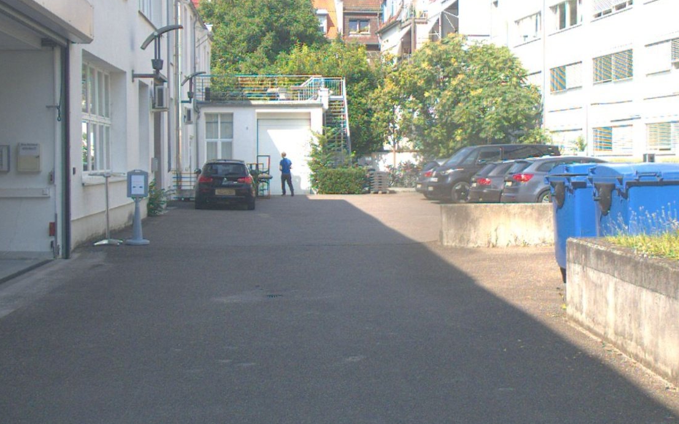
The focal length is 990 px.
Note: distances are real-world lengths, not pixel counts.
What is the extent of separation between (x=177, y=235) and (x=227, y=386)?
13.0 m

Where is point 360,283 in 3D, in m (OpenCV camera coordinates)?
(0.26, 0.85, 12.44)

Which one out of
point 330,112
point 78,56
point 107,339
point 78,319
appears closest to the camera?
point 107,339

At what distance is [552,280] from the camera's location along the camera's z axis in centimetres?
1204

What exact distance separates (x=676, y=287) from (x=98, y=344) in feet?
15.6

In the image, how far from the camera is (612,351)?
302 inches

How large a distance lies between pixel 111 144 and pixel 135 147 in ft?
3.05

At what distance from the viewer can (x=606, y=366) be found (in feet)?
23.8

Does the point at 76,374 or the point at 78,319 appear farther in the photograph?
the point at 78,319

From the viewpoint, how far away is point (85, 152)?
16.1 m

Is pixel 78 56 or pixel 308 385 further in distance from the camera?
pixel 78 56

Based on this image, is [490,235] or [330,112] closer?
[490,235]

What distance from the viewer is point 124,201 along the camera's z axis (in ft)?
66.4

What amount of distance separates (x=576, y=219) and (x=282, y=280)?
12.7ft

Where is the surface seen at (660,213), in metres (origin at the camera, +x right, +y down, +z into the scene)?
(2.90, 0.01, 8.98)

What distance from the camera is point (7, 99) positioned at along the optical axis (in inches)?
589

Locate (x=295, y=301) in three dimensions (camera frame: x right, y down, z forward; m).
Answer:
(-0.50, 0.96, 11.23)

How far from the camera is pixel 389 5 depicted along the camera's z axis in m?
78.3

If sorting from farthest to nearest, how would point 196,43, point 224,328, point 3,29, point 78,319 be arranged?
point 196,43 → point 3,29 → point 78,319 → point 224,328

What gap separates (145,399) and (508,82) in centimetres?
4579

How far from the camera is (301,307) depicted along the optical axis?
10.6 m

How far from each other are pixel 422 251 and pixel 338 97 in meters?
38.0

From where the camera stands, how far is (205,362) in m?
7.72
